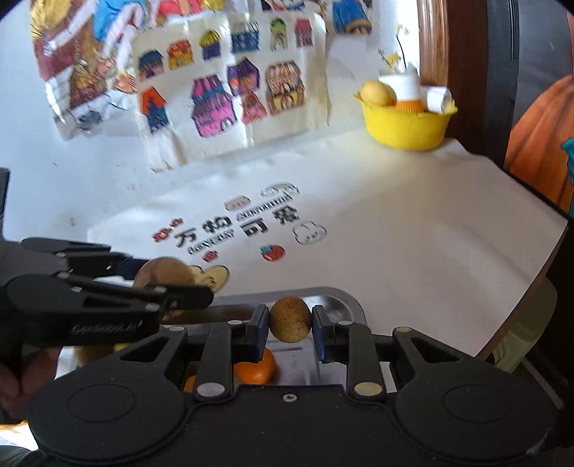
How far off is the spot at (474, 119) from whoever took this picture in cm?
approx. 53.1 cm
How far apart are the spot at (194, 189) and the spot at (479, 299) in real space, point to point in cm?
approx. 46.3 cm
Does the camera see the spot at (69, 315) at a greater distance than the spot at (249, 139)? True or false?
false
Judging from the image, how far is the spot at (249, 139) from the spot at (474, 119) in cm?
approx. 58.8 cm
